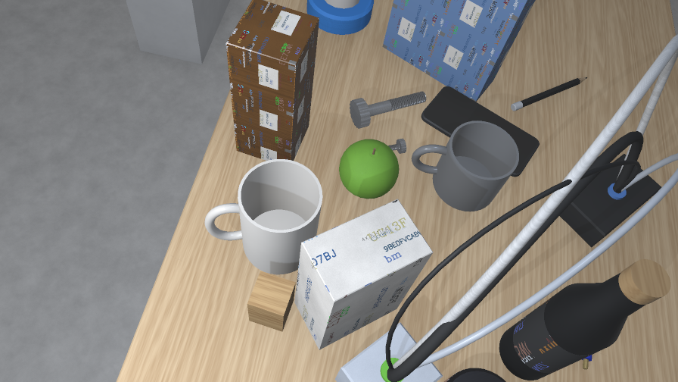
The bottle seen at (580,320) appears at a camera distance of 46.0cm.
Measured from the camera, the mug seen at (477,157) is 71.5cm away.
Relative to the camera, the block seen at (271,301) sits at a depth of 54.2cm.
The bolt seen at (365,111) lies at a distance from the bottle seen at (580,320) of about 36.4cm.
